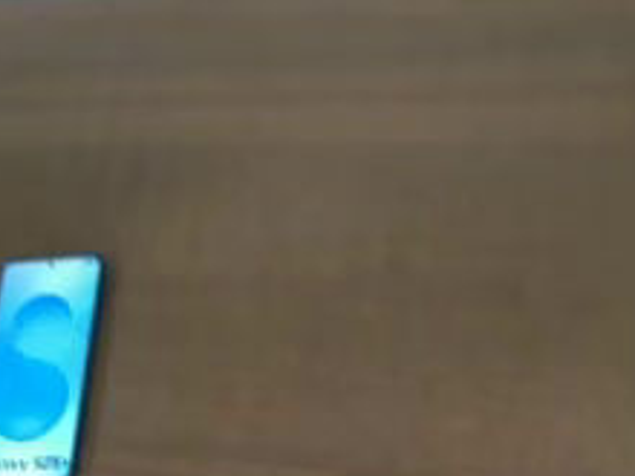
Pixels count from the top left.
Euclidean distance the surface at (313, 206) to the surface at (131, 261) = 131 mm
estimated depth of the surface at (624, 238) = 589 mm
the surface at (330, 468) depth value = 554 mm
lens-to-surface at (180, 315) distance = 627 mm
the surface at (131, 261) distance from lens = 657 mm
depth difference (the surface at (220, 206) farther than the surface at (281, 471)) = 105 mm
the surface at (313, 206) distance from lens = 648 mm
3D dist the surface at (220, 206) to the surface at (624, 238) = 274 mm
